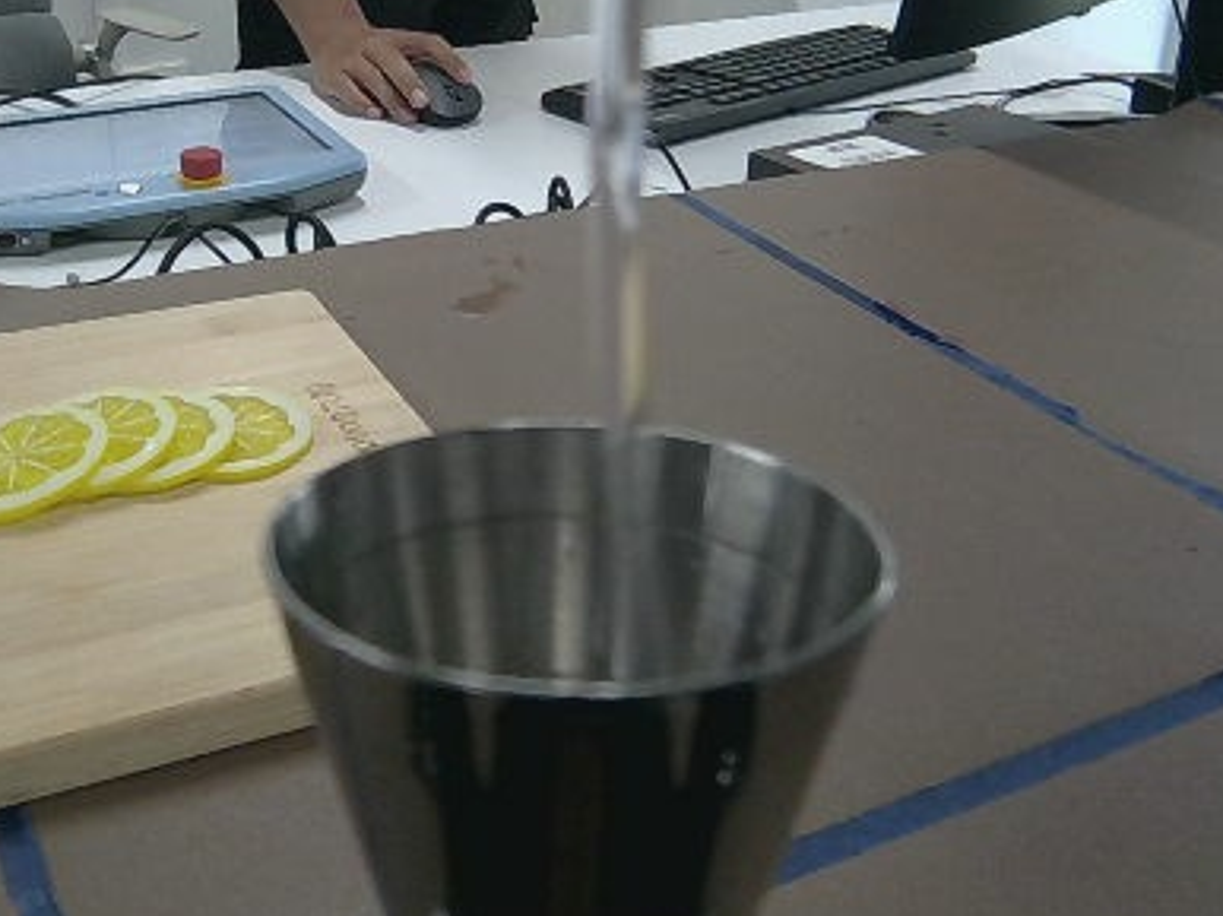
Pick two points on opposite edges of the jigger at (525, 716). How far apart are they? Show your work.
True size: about 3.9 cm
Edge pixels: (318, 716), (838, 716)
Size in the image = 838 - 318 = 520 px
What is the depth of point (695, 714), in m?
0.100
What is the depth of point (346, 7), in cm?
133.4
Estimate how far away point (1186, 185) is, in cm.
80.4
